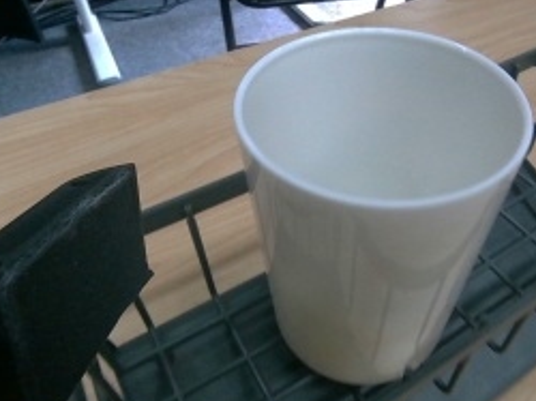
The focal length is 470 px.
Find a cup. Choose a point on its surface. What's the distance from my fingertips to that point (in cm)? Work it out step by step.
Where the fingertips would meet: pixel (357, 202), depth: about 11.4 cm
Cup: pixel (384, 116), depth: about 15.7 cm
Ahead = object depth - fingertip depth = 15.7 - 11.4 = 4.3 cm
Right of the fingertips: about 1.3 cm
Down from the fingertips: about -2.6 cm
Distance = sqrt(ahead^2 + right^2 + down^2) = sqrt(4.3^2 + 1.3^2 + (-2.6)^2) = 5.2 cm
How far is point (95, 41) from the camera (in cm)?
153.0
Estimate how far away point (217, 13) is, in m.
1.74
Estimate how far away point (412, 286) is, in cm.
11.7
